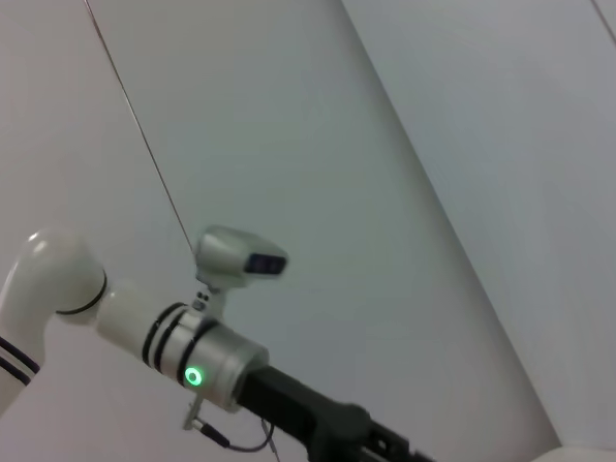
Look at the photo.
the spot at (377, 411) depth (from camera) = 0.834 m
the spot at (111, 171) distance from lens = 0.832 m
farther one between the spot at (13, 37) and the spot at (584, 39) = The spot at (13, 37)
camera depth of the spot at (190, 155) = 0.854 m
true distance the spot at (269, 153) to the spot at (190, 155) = 0.108 m
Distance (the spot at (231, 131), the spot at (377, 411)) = 0.430 m
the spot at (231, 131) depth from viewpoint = 0.869 m
